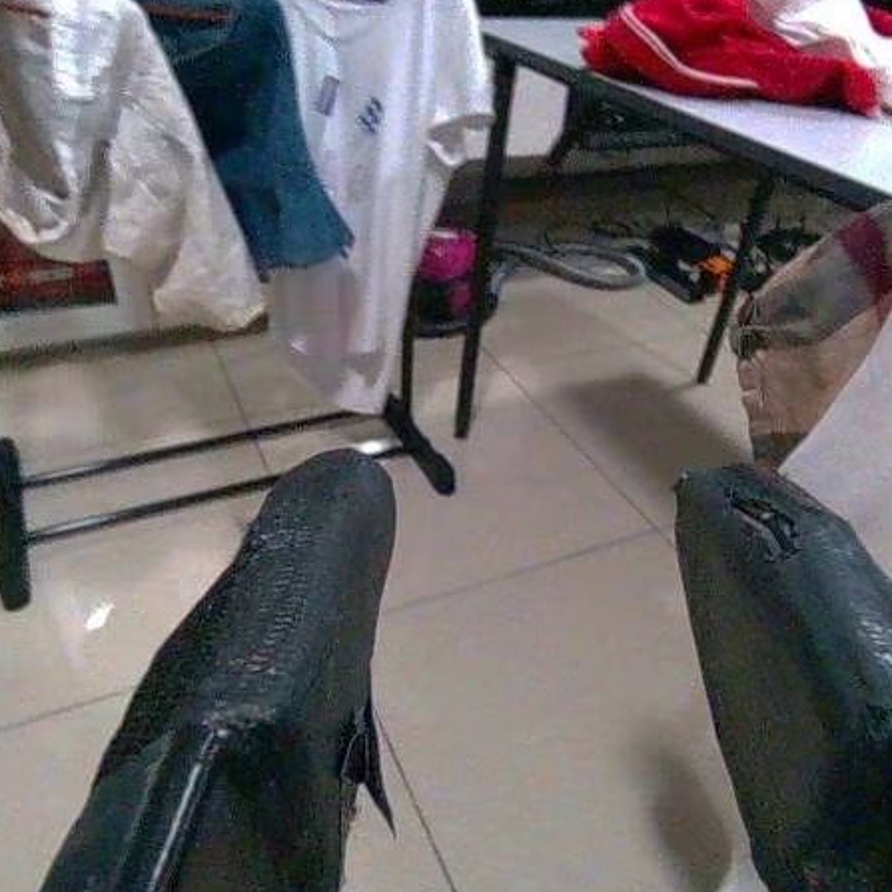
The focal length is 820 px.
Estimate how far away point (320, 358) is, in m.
1.238
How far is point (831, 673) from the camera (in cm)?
6.2
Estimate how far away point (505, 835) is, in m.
0.841
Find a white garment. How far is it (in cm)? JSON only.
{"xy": [394, 74], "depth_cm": 98.4}
